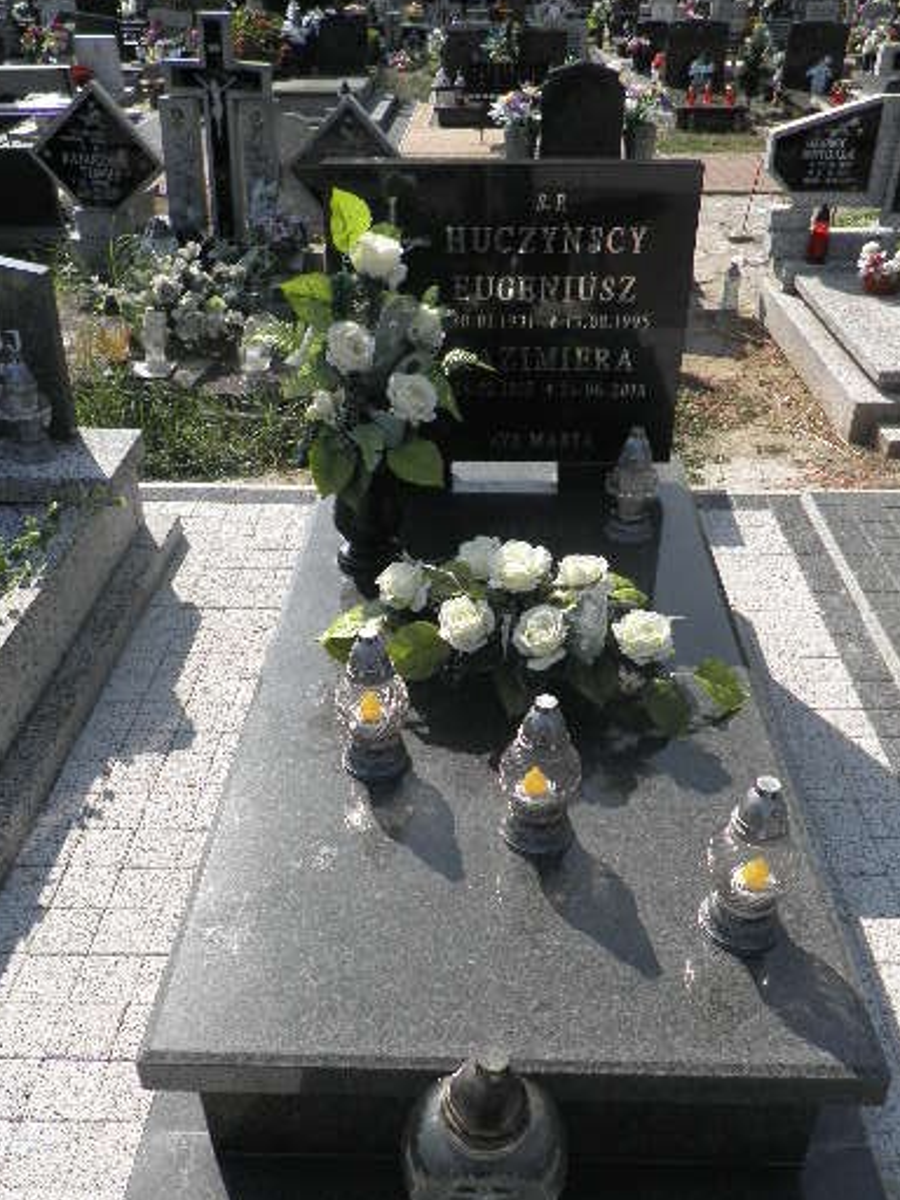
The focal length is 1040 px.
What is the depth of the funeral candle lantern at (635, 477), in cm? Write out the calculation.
Endpoints: (633, 427), (632, 543)
True size ≈ 26.0 cm
Apparent size = √((633 - 632)² + (543 - 427)²) = 116 px
Distance = focal length × true size / apparent size = 1040 × 26.0 / 116 = 233.1 cm
